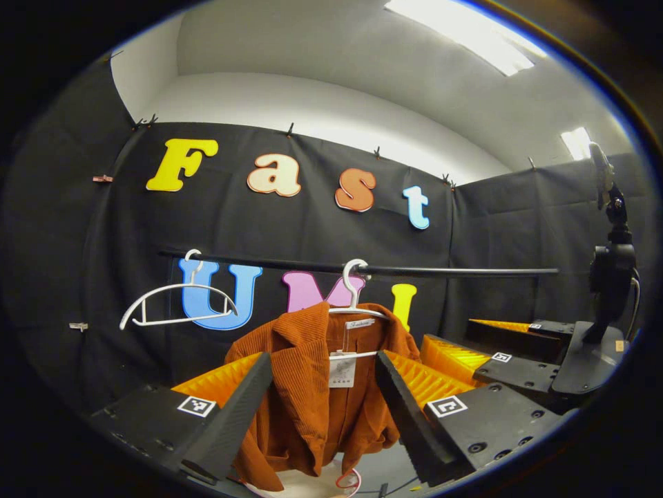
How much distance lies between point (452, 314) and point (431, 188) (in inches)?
33.31

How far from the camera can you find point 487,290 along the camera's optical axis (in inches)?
35.70

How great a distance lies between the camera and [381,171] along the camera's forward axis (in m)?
1.100

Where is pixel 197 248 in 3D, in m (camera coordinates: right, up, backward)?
(-0.509, 0.003, -0.734)

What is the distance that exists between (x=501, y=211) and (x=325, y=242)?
955mm

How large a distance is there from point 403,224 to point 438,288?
17.42 inches

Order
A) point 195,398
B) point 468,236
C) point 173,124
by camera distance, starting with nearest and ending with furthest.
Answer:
point 195,398 → point 173,124 → point 468,236

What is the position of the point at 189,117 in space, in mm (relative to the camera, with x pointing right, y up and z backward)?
(-1089, 1167, -1160)

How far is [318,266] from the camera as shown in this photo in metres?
0.388

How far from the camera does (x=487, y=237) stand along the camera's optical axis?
3.200ft

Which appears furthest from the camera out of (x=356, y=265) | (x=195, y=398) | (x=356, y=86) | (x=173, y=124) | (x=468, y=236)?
(x=356, y=86)

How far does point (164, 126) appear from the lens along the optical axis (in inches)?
28.81

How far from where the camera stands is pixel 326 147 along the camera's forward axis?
102.2 centimetres

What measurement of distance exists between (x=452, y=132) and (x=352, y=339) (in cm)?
263.4

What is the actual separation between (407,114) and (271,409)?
2.541m

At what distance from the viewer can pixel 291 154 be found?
3.096 ft

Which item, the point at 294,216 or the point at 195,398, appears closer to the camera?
the point at 195,398

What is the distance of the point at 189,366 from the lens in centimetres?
64.6

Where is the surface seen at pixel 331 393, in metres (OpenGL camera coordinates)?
(0.004, -0.324, -0.352)

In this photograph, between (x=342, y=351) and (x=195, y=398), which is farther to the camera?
(x=342, y=351)

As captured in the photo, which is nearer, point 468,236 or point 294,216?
point 294,216

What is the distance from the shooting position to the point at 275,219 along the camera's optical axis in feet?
2.828

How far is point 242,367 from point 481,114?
8.800ft
